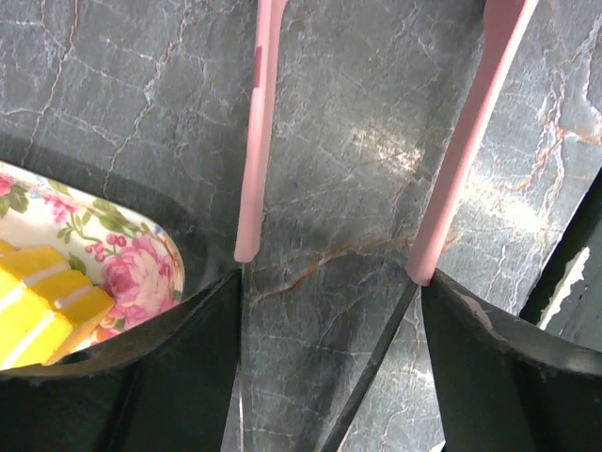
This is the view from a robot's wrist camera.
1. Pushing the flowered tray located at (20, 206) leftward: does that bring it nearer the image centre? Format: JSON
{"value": "no"}
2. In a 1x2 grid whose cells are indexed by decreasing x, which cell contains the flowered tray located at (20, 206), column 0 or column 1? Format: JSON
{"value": "column 1"}
